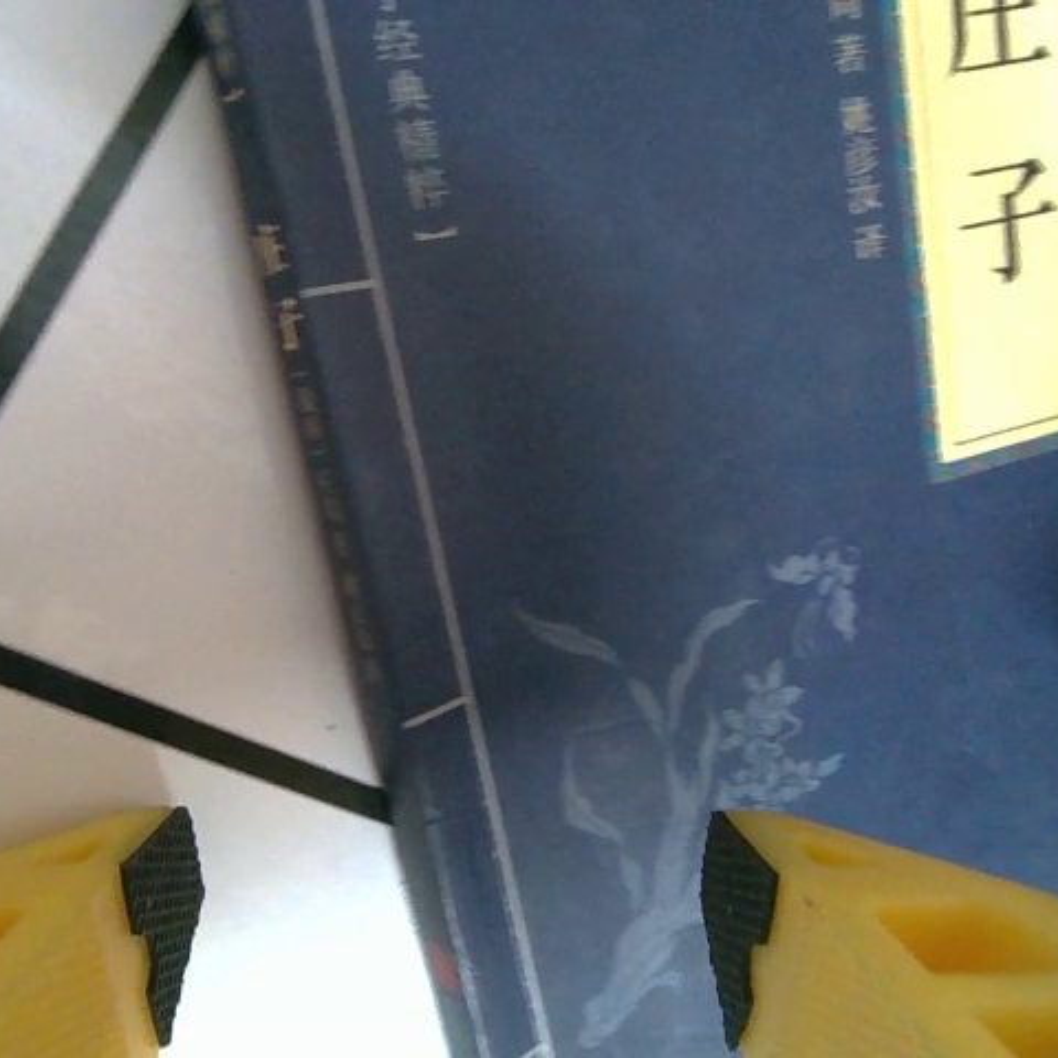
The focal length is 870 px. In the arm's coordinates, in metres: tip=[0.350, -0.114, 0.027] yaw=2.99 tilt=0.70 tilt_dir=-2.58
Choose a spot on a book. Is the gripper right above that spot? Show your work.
Book: at (686, 439)
Where the gripper would land: (379, 809)
Error right in the image ≈ 0.035 m
Error up in the image ≈ 0.046 m
Image right, in the arm's axes = (cos(yaw), sin(yaw)) = (cos(2.99), sin(2.99)) = (-0.989, 0.151)
Image up, in the arm's axes = (-sin(yaw), cos(yaw)) = (-0.151, -0.989)
Move = error right * image right + error up * image up = 0.035 * (-0.989, 0.151) + 0.046 * (-0.151, -0.989) = (-0.042, -0.040) m
Target = tip + move = (0.350, -0.114) + (-0.042, -0.040) = (0.308, -0.154) m
Distance to move = sqrt((-0.042)^2 + (-0.040)^2) = 0.058 m
Lined up (within 0.02 m)? 0.058 >= 0.02, so no
